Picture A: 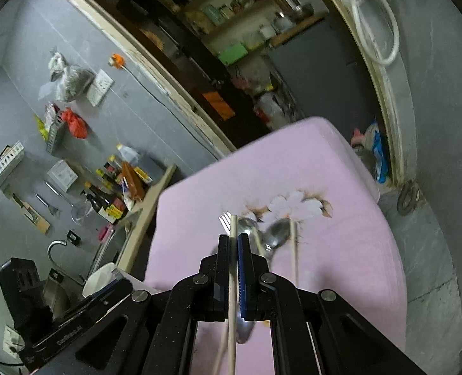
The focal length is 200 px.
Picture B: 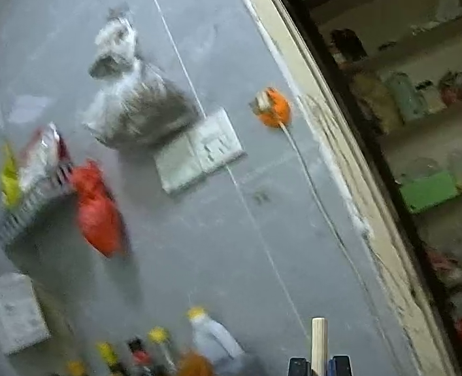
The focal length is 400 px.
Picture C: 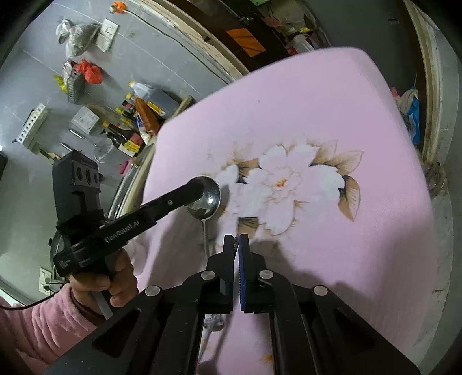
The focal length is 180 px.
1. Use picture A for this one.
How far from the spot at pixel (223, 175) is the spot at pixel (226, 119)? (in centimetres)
113.8
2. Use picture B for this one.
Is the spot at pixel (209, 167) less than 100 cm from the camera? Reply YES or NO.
YES
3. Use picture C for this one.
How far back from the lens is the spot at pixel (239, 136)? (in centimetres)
22.8
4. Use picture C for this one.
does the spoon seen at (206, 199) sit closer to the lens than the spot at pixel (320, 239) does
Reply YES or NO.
NO
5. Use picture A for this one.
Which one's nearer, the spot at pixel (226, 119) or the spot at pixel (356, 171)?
spot at pixel (356, 171)
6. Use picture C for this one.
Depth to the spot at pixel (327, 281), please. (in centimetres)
8.4
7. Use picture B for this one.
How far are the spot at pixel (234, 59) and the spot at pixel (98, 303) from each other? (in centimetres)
60.0
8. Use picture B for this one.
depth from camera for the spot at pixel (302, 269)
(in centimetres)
65.9
